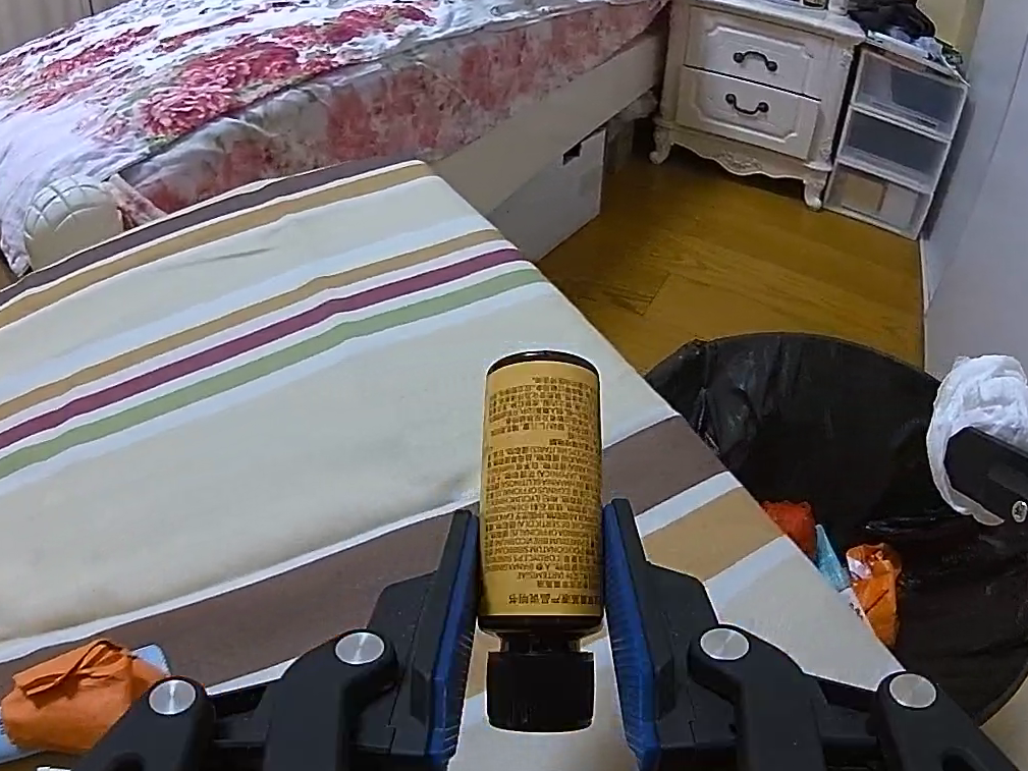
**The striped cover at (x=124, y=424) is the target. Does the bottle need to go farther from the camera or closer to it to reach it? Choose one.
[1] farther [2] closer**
[1]

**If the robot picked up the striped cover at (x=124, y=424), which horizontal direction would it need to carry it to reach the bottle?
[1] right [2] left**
[1]

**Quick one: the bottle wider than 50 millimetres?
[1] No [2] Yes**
[1]

